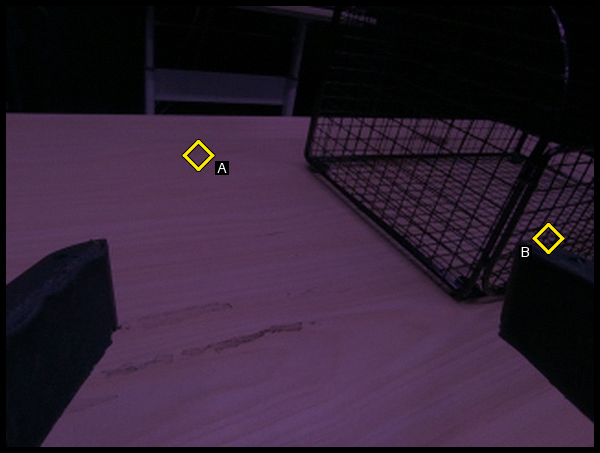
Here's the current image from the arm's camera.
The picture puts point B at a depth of three hundred fifty-eight millimetres.
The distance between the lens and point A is three hundred eighty-nine millimetres.
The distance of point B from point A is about three hundred twenty-seven millimetres.
